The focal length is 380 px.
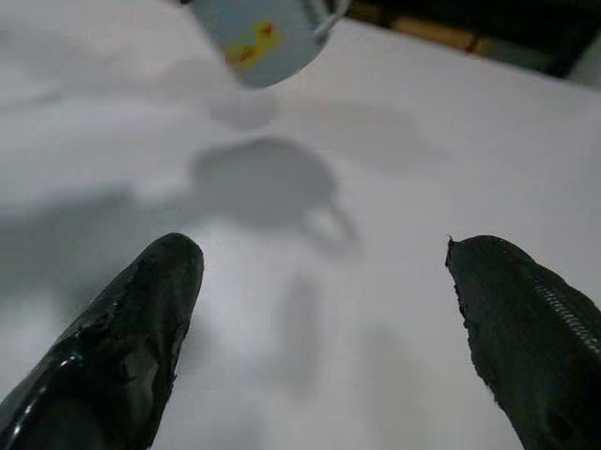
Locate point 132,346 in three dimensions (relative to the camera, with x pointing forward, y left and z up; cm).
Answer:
(6.4, 2.8, -2.2)

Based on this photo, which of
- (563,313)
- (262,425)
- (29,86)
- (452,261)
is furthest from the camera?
(29,86)

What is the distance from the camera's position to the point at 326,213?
247 mm

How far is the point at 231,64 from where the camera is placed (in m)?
0.226

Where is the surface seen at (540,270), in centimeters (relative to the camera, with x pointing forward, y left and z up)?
(7.1, -4.5, -1.0)

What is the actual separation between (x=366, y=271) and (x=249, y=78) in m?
0.136

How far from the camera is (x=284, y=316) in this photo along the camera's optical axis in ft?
0.621

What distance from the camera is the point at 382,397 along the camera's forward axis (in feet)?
0.547

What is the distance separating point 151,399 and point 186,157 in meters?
0.212

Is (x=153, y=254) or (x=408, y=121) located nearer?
(x=153, y=254)

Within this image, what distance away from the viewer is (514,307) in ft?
0.239

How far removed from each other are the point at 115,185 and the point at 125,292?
0.621 ft

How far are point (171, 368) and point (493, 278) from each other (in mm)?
68

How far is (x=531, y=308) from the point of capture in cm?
6.9

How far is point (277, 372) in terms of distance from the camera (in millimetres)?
170

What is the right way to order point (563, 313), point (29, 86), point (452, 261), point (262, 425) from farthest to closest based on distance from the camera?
point (29, 86), point (262, 425), point (452, 261), point (563, 313)

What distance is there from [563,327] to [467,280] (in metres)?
0.026

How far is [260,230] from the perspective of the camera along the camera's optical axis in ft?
0.749

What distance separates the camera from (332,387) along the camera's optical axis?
16.9cm

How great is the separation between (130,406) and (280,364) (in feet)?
0.381

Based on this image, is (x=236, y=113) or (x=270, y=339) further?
(x=236, y=113)

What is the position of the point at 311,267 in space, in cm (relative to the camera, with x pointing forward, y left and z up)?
(21.4, -0.6, -2.7)
